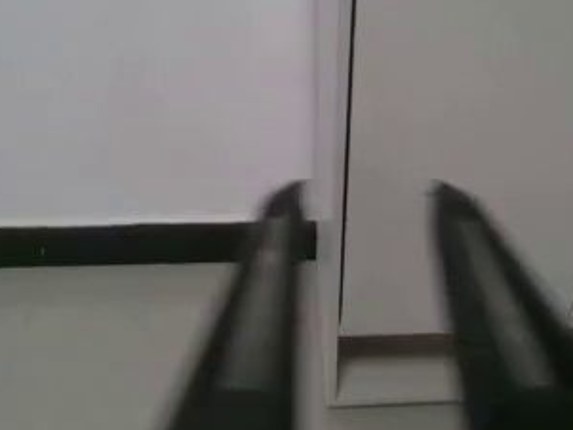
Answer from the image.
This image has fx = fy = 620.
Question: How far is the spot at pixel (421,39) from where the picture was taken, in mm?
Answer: 430 millimetres

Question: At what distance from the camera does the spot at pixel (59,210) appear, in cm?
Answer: 82.3 centimetres

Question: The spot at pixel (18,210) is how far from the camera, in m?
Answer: 0.821 metres

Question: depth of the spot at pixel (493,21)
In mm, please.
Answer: 425 millimetres

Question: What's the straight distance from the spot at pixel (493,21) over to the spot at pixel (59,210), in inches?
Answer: 23.9 inches

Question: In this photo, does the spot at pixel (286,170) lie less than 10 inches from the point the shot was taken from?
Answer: no

